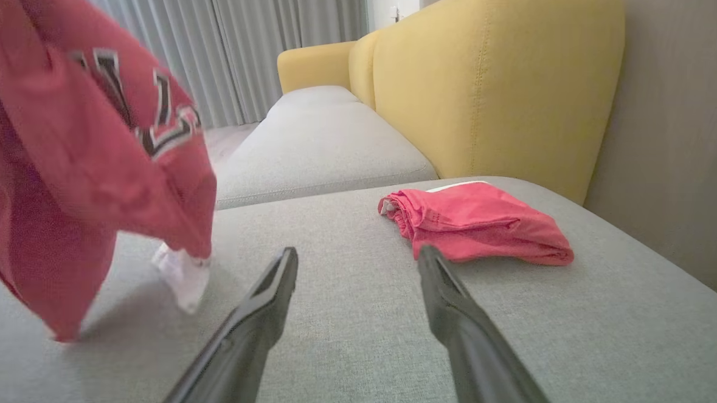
From where the picture was taken, pixel 110,6 is about 3.10 m away.
Measured from the camera, the closer of the garment seen at 55,170 and the yellow backrest seen at 486,79 is the garment.
Between pixel 191,159 and pixel 214,363, the one that comes first in depth is pixel 214,363.
The garment seen at 55,170 and the yellow backrest seen at 486,79 sit about 0.60 m from each other.
As the crow flies, pixel 110,6 to pixel 214,363 is 4.45 m.
